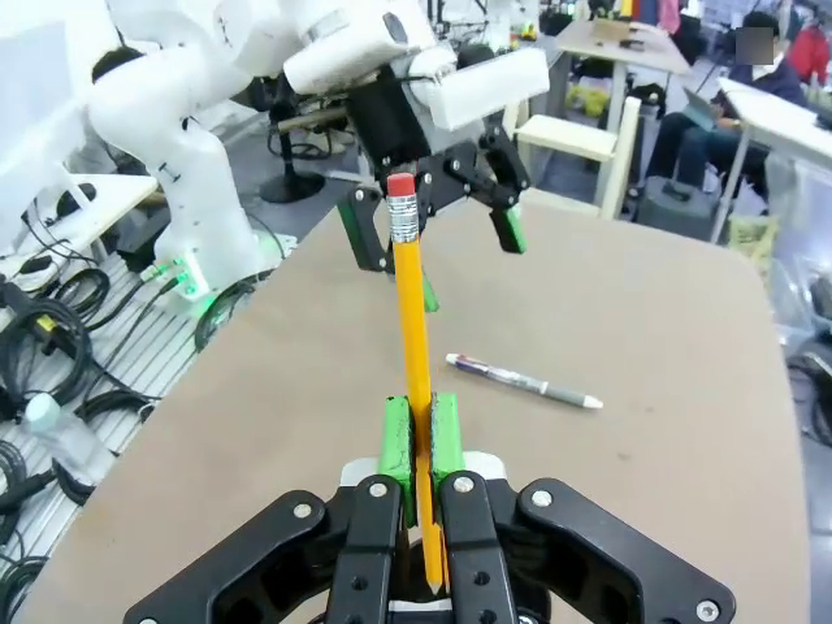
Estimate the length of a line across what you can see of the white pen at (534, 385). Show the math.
Real span ≈ 14.3 cm
Edges: (446, 357), (602, 407)
Apparent span = √((602 - 446)² + (407 - 357)²) = 164 px
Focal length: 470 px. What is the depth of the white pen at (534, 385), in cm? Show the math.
Depth = focal length × real span / apparent span = 470 × 14.3 / 164 = 41.0 cm
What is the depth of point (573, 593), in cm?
8.7
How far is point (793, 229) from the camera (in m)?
1.820
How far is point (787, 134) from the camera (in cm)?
105.0
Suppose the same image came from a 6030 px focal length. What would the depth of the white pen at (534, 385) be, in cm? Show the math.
Depth = focal length × real span / apparent span = 6030 × 14.3 / 164 = 525.8 cm
